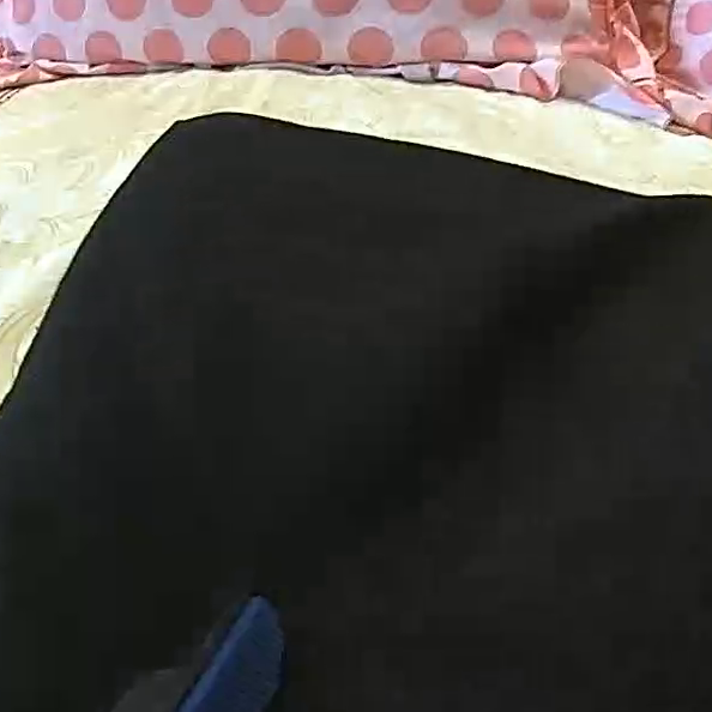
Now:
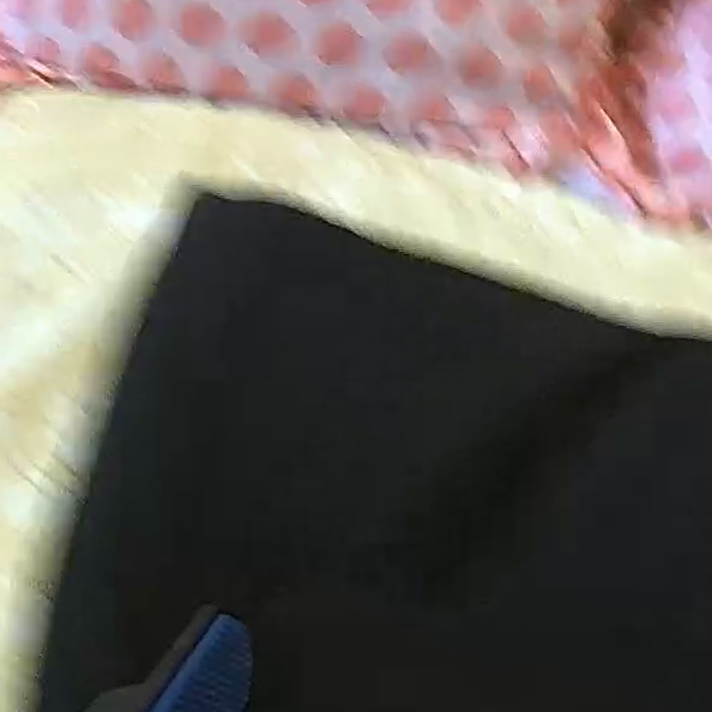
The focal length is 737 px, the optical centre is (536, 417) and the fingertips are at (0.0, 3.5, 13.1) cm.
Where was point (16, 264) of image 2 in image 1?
[4, 230]
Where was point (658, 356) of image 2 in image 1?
[682, 221]
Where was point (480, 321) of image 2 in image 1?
[466, 212]
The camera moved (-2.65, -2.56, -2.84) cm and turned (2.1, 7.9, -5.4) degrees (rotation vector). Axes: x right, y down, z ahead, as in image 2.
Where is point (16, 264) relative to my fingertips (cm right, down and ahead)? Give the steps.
In image 1: (4, 230)
Lens distortion: too large to triangulate
Estimated depth: about 21.8 cm
Right of the camera: about -19.2 cm
Down from the camera: about -5.6 cm
Offset = (right, down, depth) - fingertips = (-19.2, -5.6, 21.8) - (0.0, 3.5, 13.1) = (-19.2, -9.1, 8.7) cm
Between the fingers? no
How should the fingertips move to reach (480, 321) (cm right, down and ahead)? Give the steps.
In image 1: (466, 212)
Lens distortion: small
With the camera's turn undone = (466, 212) rotated by (-2.1, -7.9, 5.4) degrees = (382, 226)
Shift in x = 382 - 480 = -98 px
Pixels from centre = 382 - 536 = -154 px
Depth = (focal length * move right - pixels from centre * move ahead) / shift = (737 * (-2.65) - (-154) * (-2.84)) / (-98) = (-1953.05 - 437.36) / (-98) = -2390.41 / (-98) = 24.4 cm
Right of the camera = (x - centre x) * depth / focal length = (480 - 536) * 24.4 / 737 = -1.9 cm
Down from the camera = (y - centre y) * depth / focal length = (321 - 417) * 24.4 / 737 = -3.2 cm
Offset = (right, down, depth) - fingertips = (-1.9, -3.2, 24.4) - (0.0, 3.5, 13.1) = (-1.9, -6.7, 11.3) cm
Between the fingers? no
